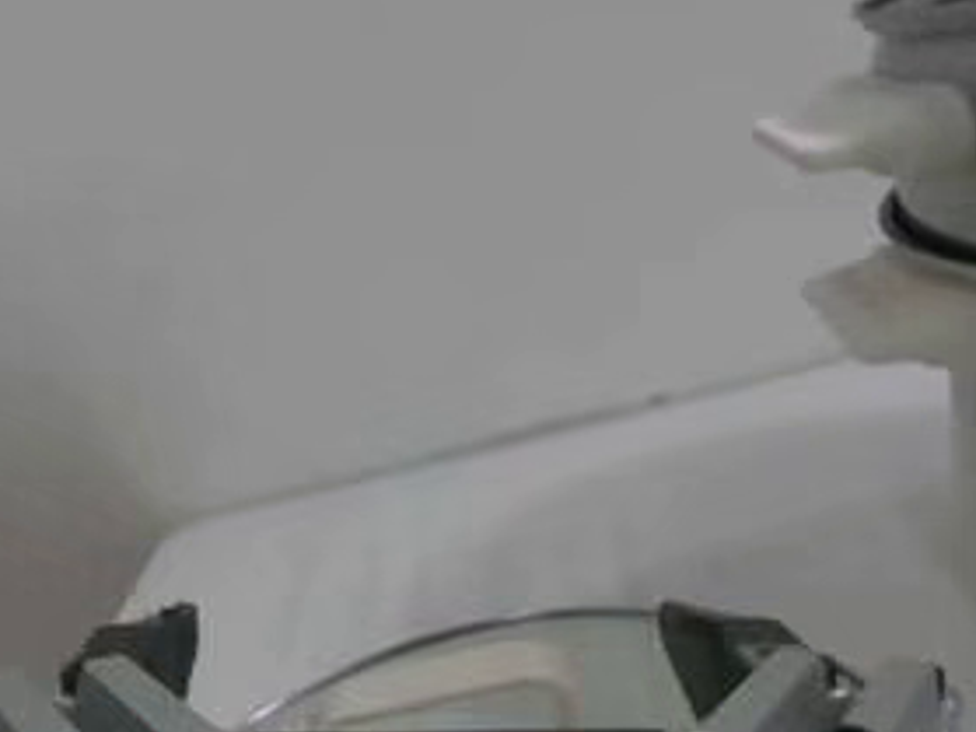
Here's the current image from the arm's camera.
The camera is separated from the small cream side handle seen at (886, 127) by 32 cm.
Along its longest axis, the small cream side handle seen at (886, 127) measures 6 cm.
